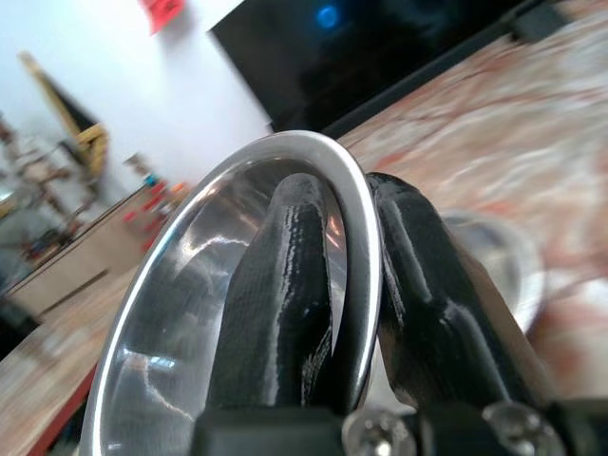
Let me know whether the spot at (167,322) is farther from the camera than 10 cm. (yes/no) Yes.
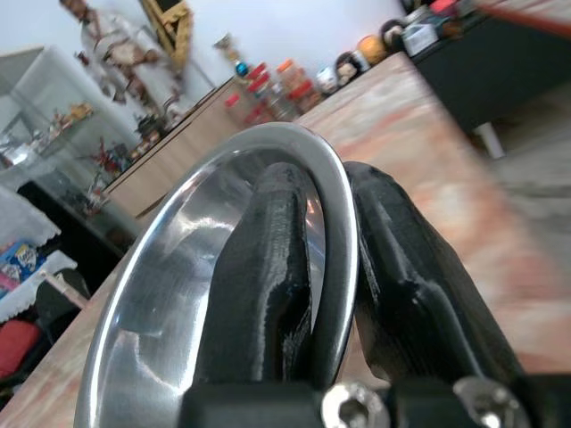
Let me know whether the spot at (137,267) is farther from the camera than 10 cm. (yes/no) Yes.
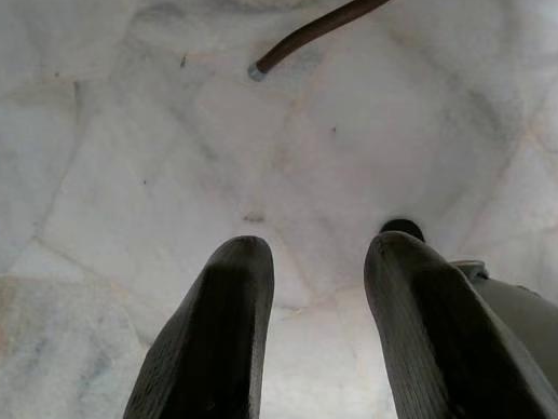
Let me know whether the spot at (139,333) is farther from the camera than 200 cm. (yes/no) No.
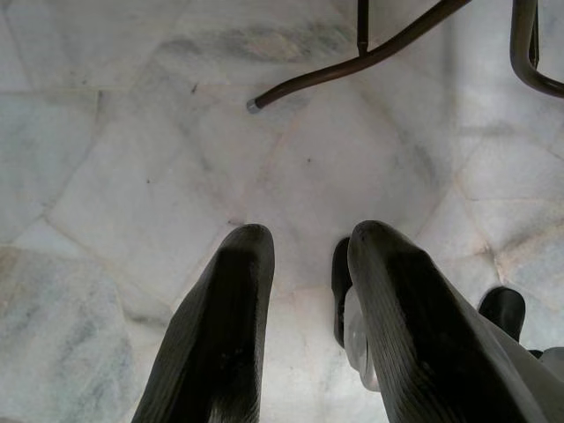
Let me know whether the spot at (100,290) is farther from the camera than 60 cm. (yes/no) Yes.
